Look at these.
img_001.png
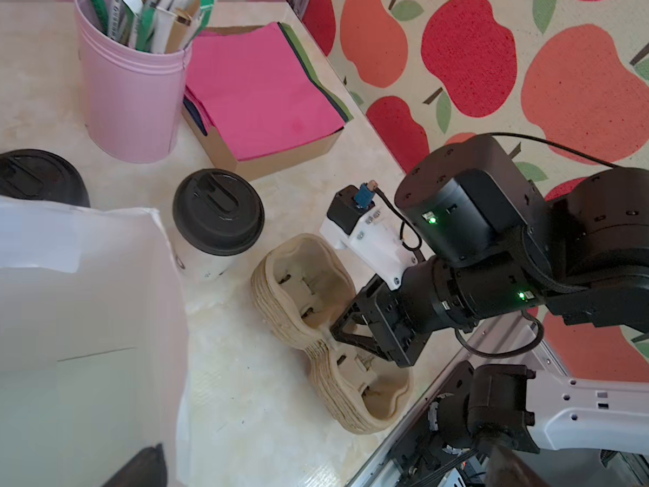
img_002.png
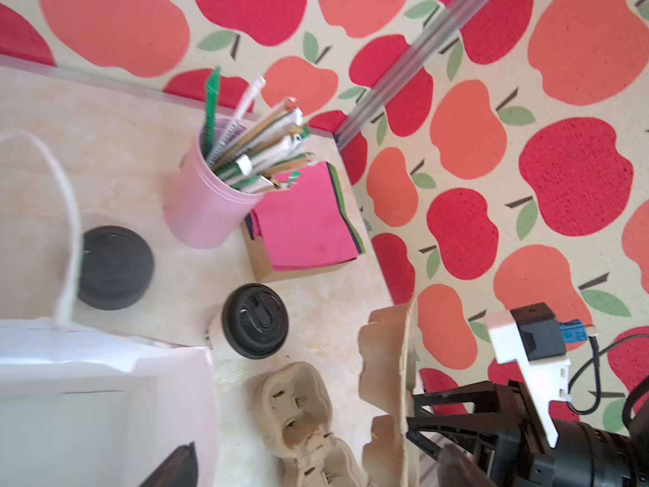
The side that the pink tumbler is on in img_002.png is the left.
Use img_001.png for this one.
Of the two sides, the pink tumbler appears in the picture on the left.
